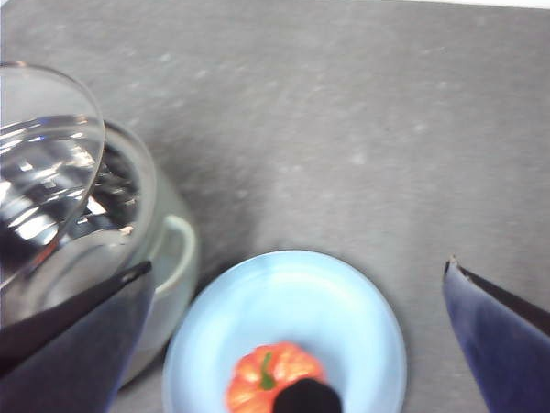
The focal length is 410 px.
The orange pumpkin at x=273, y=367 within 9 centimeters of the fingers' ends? no
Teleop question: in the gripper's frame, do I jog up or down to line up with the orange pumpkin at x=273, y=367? down
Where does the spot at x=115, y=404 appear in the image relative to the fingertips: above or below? below
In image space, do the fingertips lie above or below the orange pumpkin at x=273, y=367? above
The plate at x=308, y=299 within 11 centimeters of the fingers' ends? no
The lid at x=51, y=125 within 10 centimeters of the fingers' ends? no
